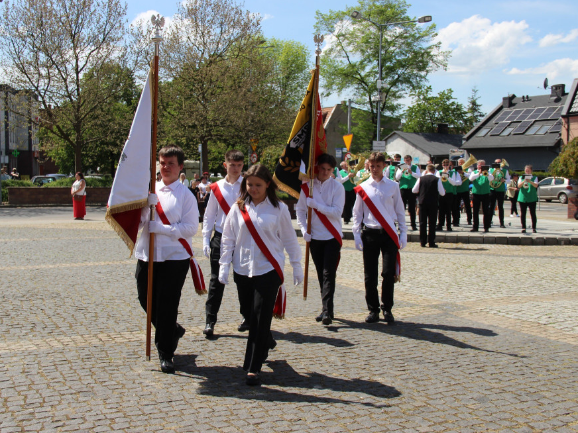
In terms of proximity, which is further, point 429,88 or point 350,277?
point 429,88

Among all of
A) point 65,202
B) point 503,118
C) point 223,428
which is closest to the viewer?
point 223,428

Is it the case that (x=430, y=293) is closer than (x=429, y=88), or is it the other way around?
(x=430, y=293)

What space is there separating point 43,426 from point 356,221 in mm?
4155

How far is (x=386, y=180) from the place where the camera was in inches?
287

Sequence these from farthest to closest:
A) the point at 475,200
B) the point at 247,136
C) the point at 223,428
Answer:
the point at 247,136, the point at 475,200, the point at 223,428

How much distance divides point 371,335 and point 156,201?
266cm

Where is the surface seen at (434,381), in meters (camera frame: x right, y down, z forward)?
(1.15, 1.30, 4.99)

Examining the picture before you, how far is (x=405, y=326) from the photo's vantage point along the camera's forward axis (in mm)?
6888

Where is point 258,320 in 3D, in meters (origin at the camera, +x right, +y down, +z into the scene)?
(-0.24, 0.81, 4.94)

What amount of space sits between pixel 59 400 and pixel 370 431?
2167mm

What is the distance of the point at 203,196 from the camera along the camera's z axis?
2026cm

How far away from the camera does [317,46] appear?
8083 mm

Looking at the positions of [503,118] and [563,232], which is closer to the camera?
[563,232]

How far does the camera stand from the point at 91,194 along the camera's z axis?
3325 cm

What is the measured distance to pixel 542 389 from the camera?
4812mm

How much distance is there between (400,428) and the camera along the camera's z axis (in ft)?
13.3

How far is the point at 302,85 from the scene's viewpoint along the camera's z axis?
63310mm

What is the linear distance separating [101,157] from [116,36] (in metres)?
23.5

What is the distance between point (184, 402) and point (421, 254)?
31.5 ft

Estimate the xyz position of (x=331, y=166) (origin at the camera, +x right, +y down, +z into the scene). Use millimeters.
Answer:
(478, -560, 7072)

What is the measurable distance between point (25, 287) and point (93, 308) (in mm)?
1981

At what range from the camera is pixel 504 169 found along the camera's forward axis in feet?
63.7
